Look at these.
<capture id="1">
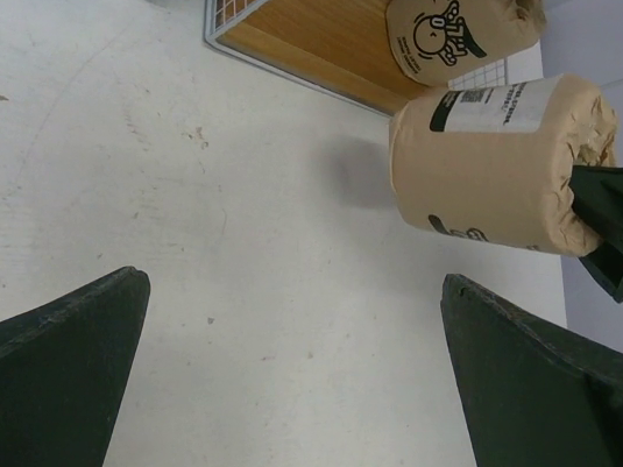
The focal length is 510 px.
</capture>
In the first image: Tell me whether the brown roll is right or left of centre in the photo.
right
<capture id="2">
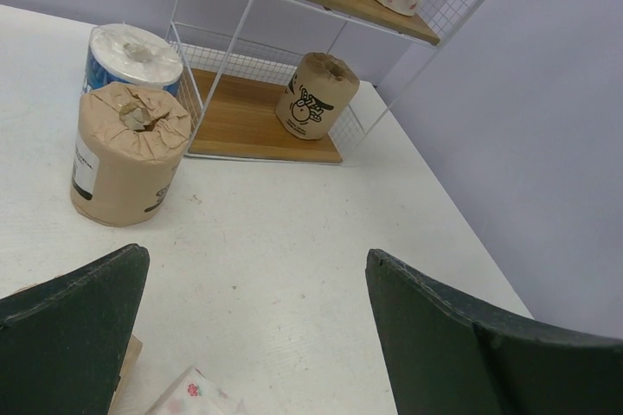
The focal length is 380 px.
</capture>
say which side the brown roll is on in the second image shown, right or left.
left
